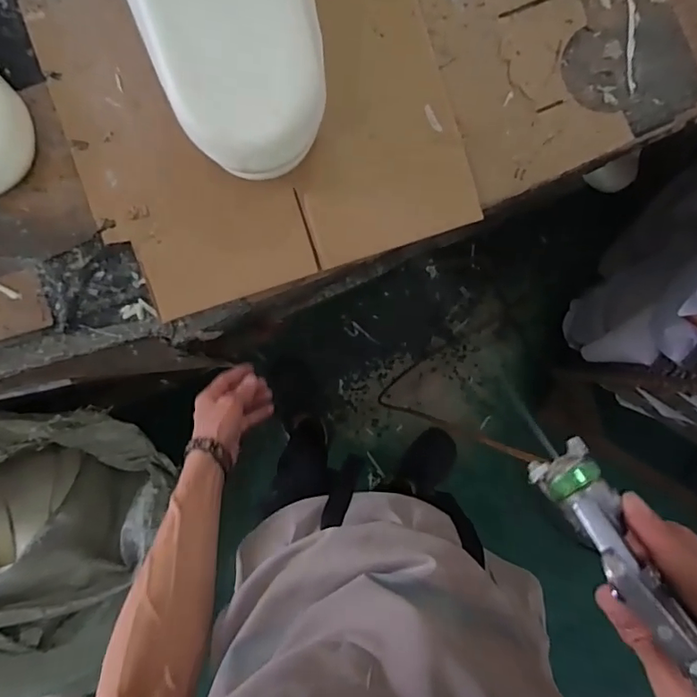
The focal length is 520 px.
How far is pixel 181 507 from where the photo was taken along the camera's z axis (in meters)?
0.548

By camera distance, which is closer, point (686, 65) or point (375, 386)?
point (686, 65)

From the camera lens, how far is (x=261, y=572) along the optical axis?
1.635 feet

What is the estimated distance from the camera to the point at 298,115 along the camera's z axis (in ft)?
1.892

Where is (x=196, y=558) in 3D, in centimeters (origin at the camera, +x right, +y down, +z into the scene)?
(-14.9, 20.6, 52.9)

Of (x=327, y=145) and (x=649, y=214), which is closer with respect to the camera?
(x=327, y=145)

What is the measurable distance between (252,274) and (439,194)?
286 mm

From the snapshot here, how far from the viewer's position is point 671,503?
1.278 meters

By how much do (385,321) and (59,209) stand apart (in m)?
0.920

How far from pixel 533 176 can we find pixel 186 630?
69.0 centimetres

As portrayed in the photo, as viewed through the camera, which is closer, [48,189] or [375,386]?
[48,189]

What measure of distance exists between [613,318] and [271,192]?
86.9cm

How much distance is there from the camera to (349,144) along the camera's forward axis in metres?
0.706

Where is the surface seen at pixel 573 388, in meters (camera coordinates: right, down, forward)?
(0.586, 0.102, 1.353)

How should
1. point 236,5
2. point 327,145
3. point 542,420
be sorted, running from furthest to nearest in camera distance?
point 542,420 > point 327,145 > point 236,5

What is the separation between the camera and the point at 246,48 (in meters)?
0.550

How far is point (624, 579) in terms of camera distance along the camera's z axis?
0.244 m

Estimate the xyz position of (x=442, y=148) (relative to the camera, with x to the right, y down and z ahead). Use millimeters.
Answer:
(130, -277, 708)

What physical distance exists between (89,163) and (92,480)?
63.2cm

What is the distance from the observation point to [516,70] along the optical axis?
0.714 m

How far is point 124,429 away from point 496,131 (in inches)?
31.69

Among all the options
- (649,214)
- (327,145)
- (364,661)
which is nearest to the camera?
(364,661)

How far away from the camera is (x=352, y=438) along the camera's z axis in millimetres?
1476
